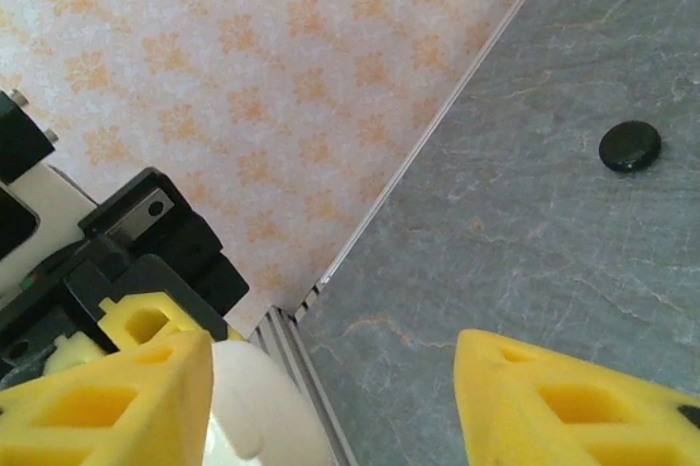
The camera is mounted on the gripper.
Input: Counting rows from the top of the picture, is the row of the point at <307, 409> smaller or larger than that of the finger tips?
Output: larger
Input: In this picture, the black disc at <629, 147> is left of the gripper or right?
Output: right
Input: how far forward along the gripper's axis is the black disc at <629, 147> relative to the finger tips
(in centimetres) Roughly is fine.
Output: approx. 32 centimetres
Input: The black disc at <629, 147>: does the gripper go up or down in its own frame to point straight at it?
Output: down
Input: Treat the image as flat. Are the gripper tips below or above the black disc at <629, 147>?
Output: below
